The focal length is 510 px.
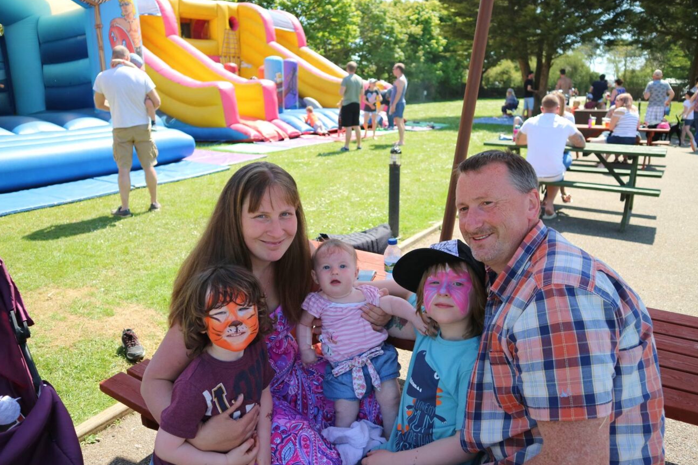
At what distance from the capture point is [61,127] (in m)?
10.9

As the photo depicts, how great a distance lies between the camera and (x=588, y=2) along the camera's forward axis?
80.9 ft

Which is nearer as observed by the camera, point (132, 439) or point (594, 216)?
point (132, 439)

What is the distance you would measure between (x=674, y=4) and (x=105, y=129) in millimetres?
25882

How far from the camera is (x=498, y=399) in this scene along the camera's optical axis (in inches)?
65.4

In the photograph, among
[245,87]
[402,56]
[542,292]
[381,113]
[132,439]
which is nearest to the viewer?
[542,292]

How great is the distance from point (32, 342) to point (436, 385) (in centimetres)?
339

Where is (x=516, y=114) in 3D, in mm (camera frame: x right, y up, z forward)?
(7789, 5487, 23837)

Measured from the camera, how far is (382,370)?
2511 mm

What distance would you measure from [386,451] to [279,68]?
55.5 ft

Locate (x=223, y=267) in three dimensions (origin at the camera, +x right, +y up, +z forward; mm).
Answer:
(-475, -132, 1936)

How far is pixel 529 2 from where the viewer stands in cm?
2568

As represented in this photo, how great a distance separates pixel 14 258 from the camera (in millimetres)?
5629

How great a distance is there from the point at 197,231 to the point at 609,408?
19.4 feet

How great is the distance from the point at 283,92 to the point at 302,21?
1668 centimetres

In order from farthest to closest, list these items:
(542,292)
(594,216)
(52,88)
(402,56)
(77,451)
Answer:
(402,56) > (52,88) > (594,216) > (77,451) > (542,292)

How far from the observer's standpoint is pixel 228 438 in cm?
187

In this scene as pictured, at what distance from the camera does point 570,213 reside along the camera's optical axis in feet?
27.1

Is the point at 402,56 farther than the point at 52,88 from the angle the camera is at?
Yes

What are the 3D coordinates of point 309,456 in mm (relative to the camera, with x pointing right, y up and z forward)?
(-162, -912, 2094)

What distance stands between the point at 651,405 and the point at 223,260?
1.63 metres

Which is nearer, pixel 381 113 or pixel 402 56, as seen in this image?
pixel 381 113

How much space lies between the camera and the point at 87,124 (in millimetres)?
10971
